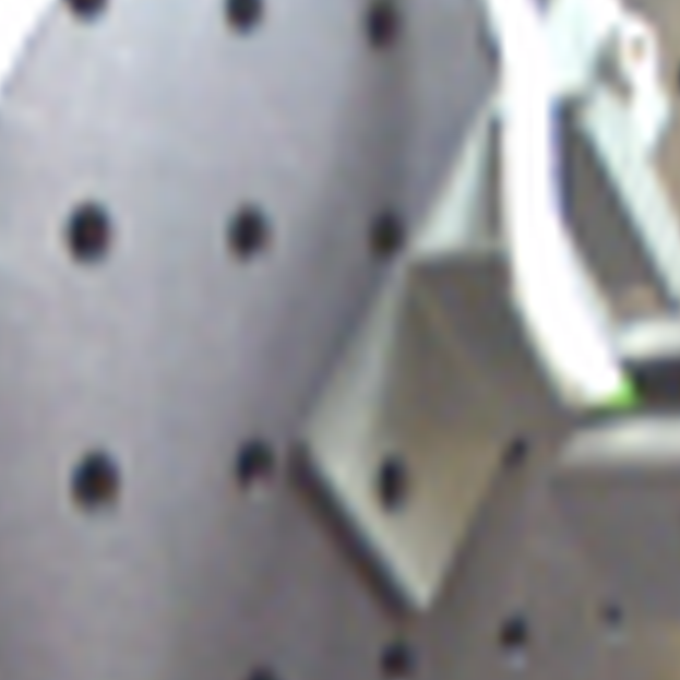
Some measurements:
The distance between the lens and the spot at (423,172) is 7.6 in.
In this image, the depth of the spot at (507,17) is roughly 7.1 in.
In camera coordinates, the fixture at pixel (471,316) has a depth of 7.2 in.
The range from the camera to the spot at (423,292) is 7.4 in.
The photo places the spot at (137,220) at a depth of 6.4 in.
